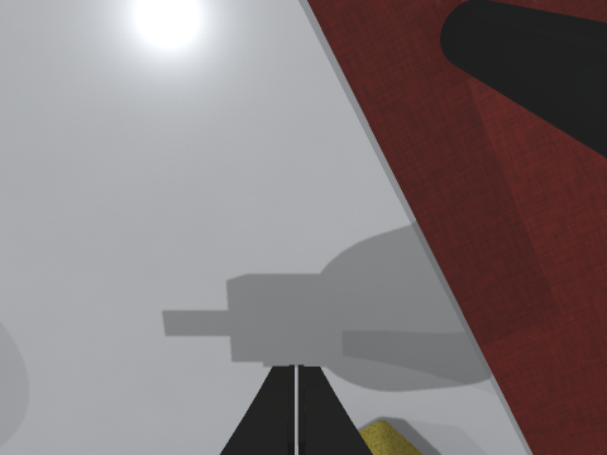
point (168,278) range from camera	7.0 inches
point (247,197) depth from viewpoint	6.5 inches
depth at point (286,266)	6.9 inches
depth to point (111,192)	6.4 inches
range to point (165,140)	6.1 inches
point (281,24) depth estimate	5.6 inches
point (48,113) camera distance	5.9 inches
